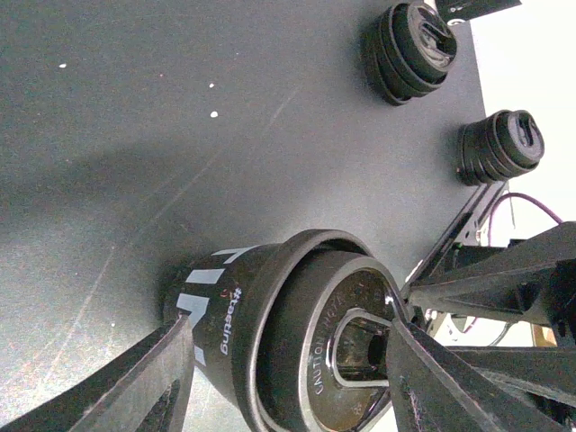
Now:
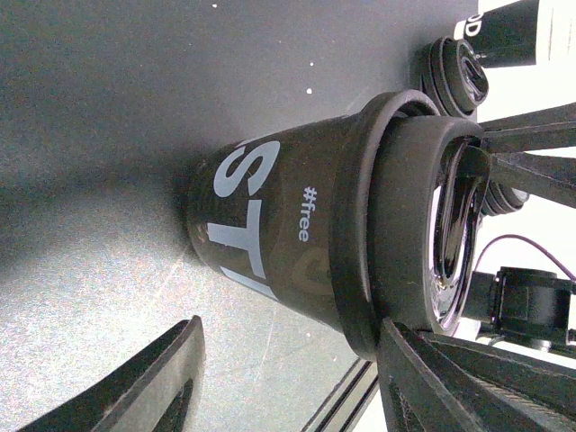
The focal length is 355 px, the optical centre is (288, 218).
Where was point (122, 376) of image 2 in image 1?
on the gripper
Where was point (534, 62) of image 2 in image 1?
[518, 2]
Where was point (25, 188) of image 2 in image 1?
out of view
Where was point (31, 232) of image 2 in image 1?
out of view
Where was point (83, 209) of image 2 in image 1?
out of view
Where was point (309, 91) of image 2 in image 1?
[210, 119]
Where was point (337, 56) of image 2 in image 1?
[243, 70]
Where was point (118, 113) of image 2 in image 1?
out of view
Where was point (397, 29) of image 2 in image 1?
[330, 13]
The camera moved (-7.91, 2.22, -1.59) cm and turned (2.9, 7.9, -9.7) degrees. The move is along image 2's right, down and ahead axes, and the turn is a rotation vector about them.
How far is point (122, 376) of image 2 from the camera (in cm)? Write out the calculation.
Same point in image 1: it moves with the camera, so can't triangulate
Depth ≈ 6.2 cm
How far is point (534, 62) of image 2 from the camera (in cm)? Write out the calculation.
Same point in image 1: (518, 2)
Lens distortion: small
Corrected for the turn = (518, 2) rotated by (-2.9, -7.9, 9.7) degrees = (477, 75)
Disparity in x = 477 − 534 = -57 px
Pixels from centre = 477 − 288 = 189 px
Depth = (focal length × move right − pixels from centre × move ahead) / disparity = (355 × (-7.91) − 189 × (-1.59)) / (-57) = (-2808.05 − (-300.51)) / (-57) = -2507.54 / (-57) = 44.0 cm
